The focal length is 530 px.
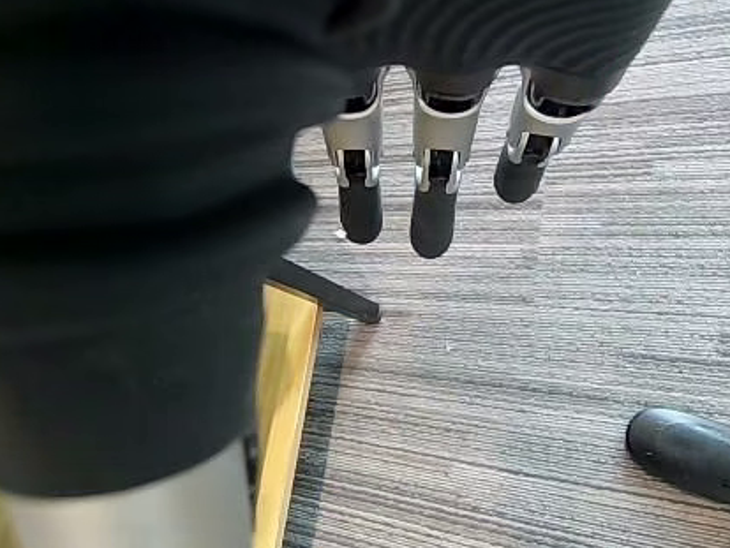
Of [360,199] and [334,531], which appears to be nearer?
[360,199]

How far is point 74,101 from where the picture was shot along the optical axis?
4.2 centimetres

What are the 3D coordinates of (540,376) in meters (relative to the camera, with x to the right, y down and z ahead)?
(0.186, 0.108, 0.558)

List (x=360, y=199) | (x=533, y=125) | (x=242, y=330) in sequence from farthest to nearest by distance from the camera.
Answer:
(x=360, y=199) → (x=533, y=125) → (x=242, y=330)

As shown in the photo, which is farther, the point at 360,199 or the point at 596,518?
the point at 596,518

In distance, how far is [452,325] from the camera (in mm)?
614

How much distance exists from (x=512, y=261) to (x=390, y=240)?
6.20 inches

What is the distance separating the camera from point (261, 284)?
6.4 cm

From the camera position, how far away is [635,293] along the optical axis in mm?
534

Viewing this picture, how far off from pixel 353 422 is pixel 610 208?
0.38m

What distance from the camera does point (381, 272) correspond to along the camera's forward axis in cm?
67.0

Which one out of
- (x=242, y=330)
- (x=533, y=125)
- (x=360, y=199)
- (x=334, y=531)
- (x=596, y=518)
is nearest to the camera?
(x=242, y=330)

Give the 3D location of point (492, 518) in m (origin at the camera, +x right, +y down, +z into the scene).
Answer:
(0.132, 0.251, 0.550)

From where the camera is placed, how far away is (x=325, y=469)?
647 mm

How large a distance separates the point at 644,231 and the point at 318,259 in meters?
0.40

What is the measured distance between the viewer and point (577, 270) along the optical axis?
0.56 meters

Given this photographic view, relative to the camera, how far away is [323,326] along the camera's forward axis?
690 mm

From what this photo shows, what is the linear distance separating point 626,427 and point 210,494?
1.758 feet

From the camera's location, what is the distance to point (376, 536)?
60.0 centimetres

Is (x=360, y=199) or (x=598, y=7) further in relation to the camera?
(x=360, y=199)

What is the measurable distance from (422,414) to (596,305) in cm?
22.6

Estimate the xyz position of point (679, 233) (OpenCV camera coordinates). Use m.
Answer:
(0.321, -0.041, 0.527)

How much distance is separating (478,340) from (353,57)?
559 millimetres
